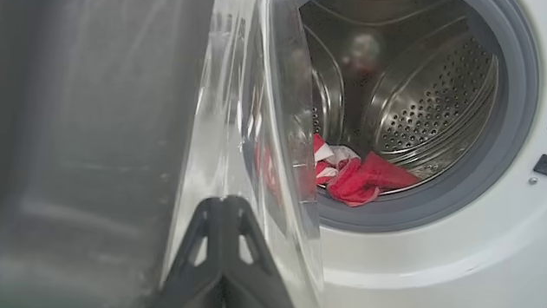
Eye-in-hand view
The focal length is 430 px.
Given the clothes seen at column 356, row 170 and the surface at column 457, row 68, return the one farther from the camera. The surface at column 457, row 68.
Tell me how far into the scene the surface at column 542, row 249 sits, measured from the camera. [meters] Around 0.533m.
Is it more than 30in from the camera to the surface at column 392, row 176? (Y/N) N.
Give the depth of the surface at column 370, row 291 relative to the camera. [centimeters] Around 59.8cm.
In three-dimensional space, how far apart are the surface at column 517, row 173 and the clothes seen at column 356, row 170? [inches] Around 8.0in.
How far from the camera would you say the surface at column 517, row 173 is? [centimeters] Around 52.1cm.
